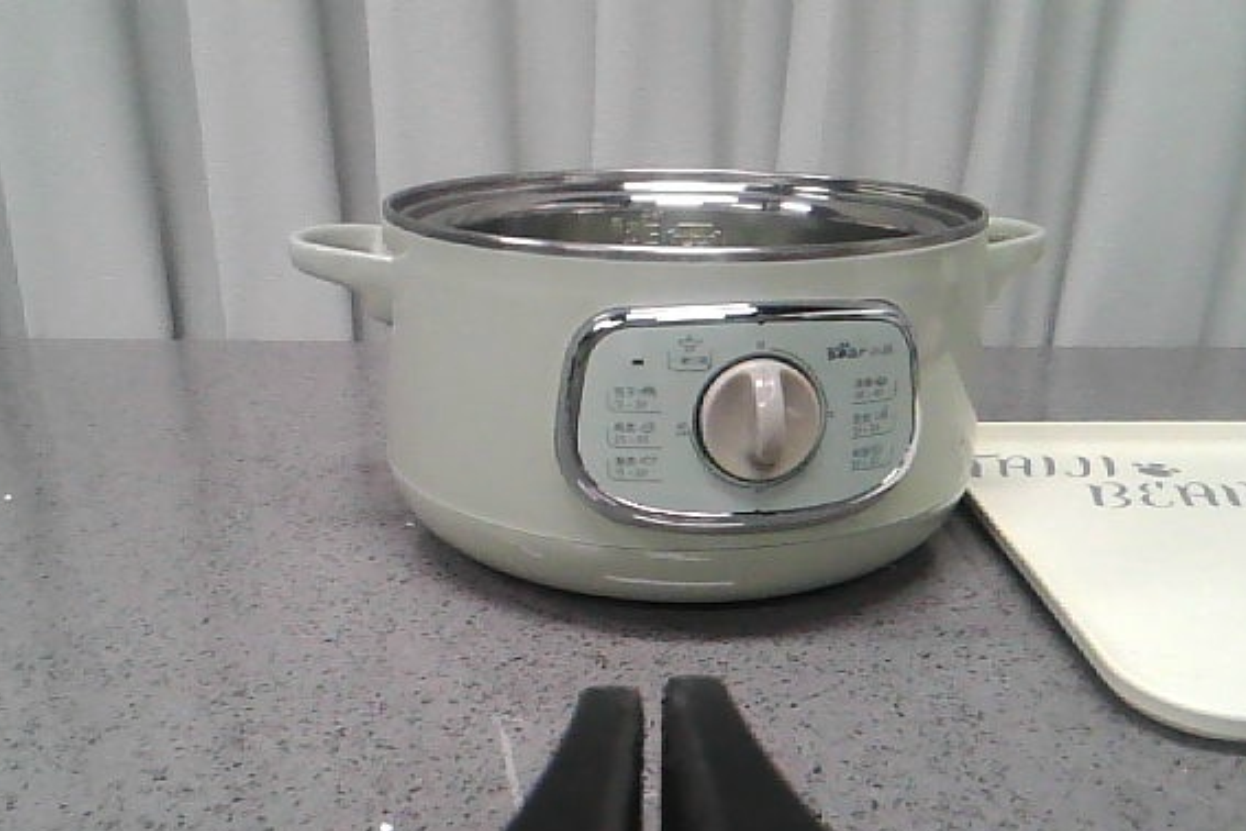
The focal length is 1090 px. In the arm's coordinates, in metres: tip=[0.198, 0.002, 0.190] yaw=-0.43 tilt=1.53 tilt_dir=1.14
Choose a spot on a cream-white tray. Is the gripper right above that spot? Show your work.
Cream-white tray: pixel (1198, 550)
Going straight down, the gripper lands at: (644, 751)
Offset right in the picture ≈ 0.232 m
Offset up in the picture ≈ 0.292 m
Picture right, in the arm's axes = (cos(yaw), sin(yaw)) = (cos(-0.43), sin(-0.43)) = (0.909, -0.417)
Picture up, in the arm's axes = (-sin(yaw), cos(yaw)) = (0.417, 0.909)
Move = offset right * picture right + offset up * picture up = 0.232 * (0.909, -0.417) + 0.292 * (0.417, 0.909) = (0.333, 0.169) m
Goal = tip + move = (0.198, 0.002) + (0.333, 0.169) = (0.531, 0.171) m
Distance to move = sqrt(0.333^2 + 0.169^2) = 0.373 m
Lined up (within 0.02 m)? 0.373 >= 0.02, so no
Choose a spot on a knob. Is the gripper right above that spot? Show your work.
Knob: pixel (759, 412)
Going straight down, the gripper lands at: (644, 751)
Offset right in the picture ≈ 0.039 m
Offset up in the picture ≈ 0.214 m
Picture right, in the arm's axes = (cos(yaw), sin(yaw)) = (cos(-0.43), sin(-0.43)) = (0.909, -0.417)
Picture up, in the arm's axes = (-sin(yaw), cos(yaw)) = (0.417, 0.909)
Move = offset right * picture right + offset up * picture up = 0.039 * (0.909, -0.417) + 0.214 * (0.417, 0.909) = (0.125, 0.178) m
Goal = tip + move = (0.198, 0.002) + (0.125, 0.178) = (0.323, 0.180) m
Distance to move = sqrt(0.125^2 + 0.178^2) = 0.218 m
Lined up (within 0.02 m)? 0.218 >= 0.02, so no
